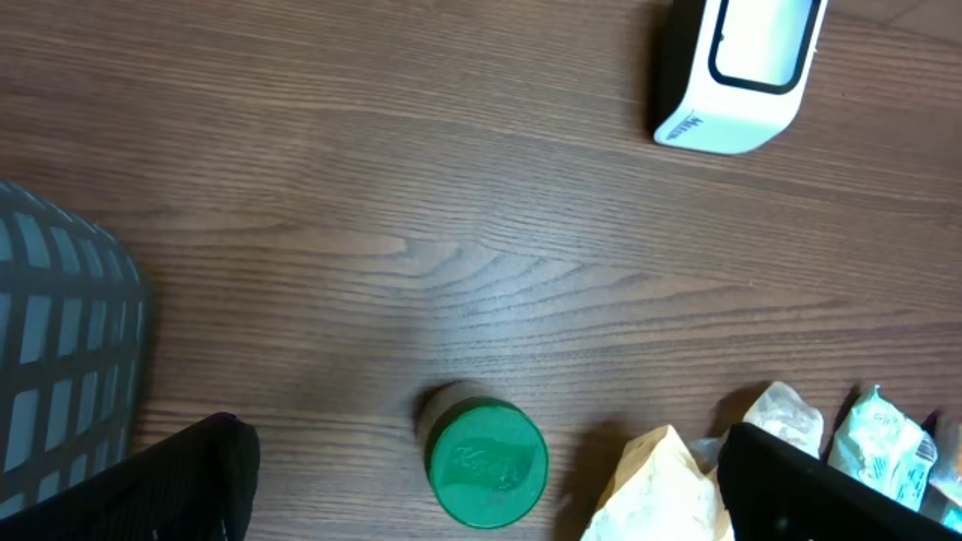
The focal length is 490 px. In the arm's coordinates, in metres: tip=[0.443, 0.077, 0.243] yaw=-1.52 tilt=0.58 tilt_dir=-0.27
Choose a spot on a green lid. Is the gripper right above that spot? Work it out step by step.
Green lid: at (489, 453)
Going straight down, the gripper lands at: (407, 353)
Error right in the picture ≈ 0.040 m
Error up in the picture ≈ -0.047 m
Picture right, in the arm's axes = (cos(yaw), sin(yaw)) = (cos(-1.52), sin(-1.52)) = (0.051, -0.999)
Picture up, in the arm's axes = (-sin(yaw), cos(yaw)) = (0.999, 0.051)
Move = error right · picture right + error up · picture up = 0.040 · (0.051, -0.999) + (-0.047) · (0.999, 0.051) = (-0.045, -0.042) m
Target = tip + move = (0.443, 0.077) + (-0.045, -0.042) = (0.398, 0.035) m
Length of the move = √((-0.045)² + (-0.042)²) = 0.062 m
Lined up (within 0.02 m)? 0.062 ≥ 0.02, so no
